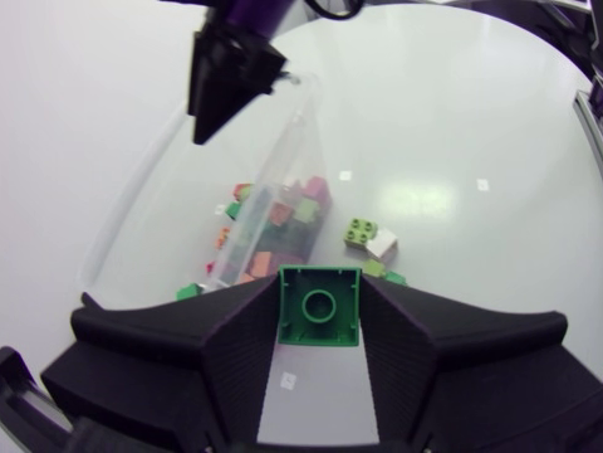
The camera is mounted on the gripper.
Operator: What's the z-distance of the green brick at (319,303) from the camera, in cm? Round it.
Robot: 10
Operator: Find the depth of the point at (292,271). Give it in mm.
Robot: 104
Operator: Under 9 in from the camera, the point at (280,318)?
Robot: yep
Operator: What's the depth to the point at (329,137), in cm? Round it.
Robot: 45
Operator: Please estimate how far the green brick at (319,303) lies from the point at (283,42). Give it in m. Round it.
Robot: 0.85
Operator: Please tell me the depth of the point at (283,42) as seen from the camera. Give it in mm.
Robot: 725
